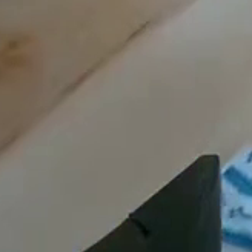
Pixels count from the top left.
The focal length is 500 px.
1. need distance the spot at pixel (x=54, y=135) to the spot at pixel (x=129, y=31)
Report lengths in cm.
3.4 centimetres.
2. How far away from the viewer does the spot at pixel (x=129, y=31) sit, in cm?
13.3 centimetres.
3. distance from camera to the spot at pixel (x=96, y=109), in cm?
13.8 centimetres.
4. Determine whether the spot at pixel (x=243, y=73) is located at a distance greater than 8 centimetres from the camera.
Yes.
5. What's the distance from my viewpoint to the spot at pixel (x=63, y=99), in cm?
13.6 centimetres.
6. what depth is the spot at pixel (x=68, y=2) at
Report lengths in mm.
130 millimetres.
